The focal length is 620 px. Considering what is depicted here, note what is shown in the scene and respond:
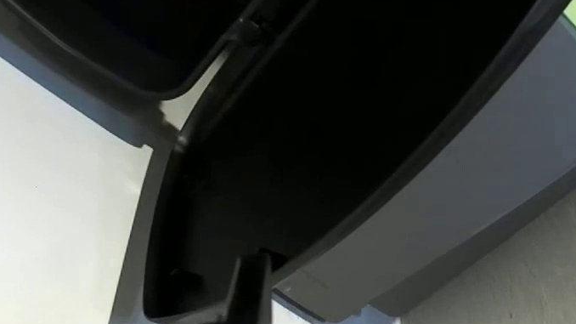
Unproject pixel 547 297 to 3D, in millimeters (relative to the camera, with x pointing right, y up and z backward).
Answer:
(239, -124, -551)

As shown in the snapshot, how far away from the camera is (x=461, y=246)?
22.67 inches

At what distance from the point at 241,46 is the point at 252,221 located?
0.207m

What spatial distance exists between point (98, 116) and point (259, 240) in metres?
0.304

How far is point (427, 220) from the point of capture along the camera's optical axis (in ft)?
1.815

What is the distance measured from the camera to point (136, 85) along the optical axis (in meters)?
0.582

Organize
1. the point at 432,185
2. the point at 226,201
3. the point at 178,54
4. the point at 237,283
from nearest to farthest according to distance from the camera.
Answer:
the point at 237,283 → the point at 226,201 → the point at 432,185 → the point at 178,54

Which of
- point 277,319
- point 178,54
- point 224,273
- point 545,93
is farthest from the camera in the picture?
point 178,54

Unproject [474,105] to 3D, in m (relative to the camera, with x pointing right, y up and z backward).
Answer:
(0.076, 0.023, -0.253)

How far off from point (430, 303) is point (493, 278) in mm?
81

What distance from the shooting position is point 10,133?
535 mm

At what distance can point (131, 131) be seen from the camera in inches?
25.21

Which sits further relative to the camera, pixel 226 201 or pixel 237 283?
pixel 226 201

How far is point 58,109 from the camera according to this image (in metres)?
0.594

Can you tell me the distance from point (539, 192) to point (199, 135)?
1.018 feet

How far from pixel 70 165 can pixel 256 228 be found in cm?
23.3

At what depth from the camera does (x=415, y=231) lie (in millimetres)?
558

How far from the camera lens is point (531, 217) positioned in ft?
1.825

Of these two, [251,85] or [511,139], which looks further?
[251,85]

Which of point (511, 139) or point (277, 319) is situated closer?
point (511, 139)

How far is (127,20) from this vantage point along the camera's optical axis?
0.664 meters

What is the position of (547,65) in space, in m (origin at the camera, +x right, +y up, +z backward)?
(0.208, 0.077, -0.497)

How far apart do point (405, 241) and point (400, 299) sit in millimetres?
91
